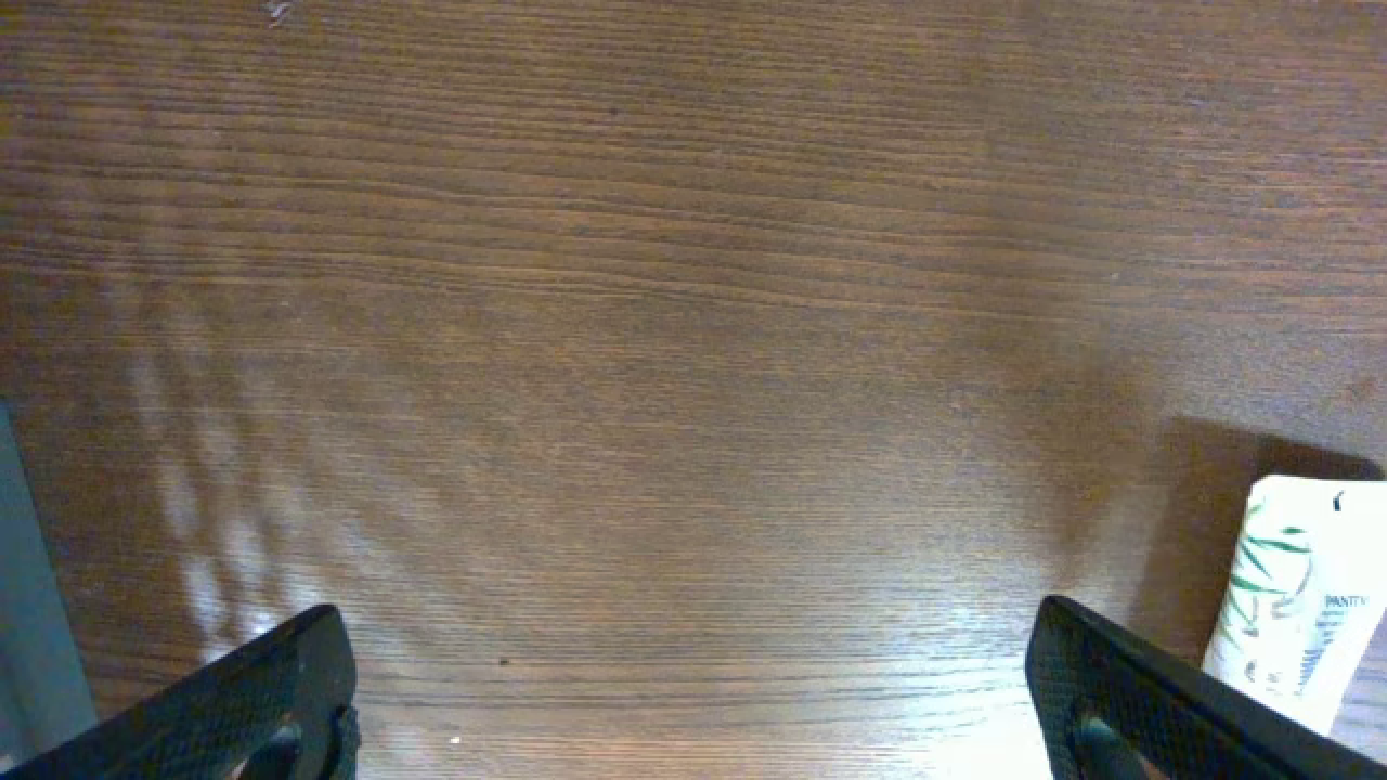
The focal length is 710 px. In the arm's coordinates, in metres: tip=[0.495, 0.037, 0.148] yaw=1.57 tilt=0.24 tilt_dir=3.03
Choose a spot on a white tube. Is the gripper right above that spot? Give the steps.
White tube: at (1307, 586)
Going straight down, the gripper lands at: (680, 392)
Gap right in the picture: about 0.244 m
Gap up in the picture: about -0.077 m
Picture right, in the arm's axes = (cos(yaw), sin(yaw)) = (cos(1.57), sin(1.57)) = (0.001, 1.000)
Picture up, in the arm's axes = (-sin(yaw), cos(yaw)) = (-1.000, 0.001)
Move = gap right * picture right + gap up * picture up = 0.244 * (0.001, 1.000) + (-0.077) * (-1.000, 0.001) = (0.077, 0.244) m
New position = tip + move = (0.495, 0.037) + (0.077, 0.244) = (0.572, 0.281) m
Distance to move = sqrt(0.077^2 + 0.244^2) = 0.256 m
Lined up (within 0.02 m)? 0.256 >= 0.02, so no
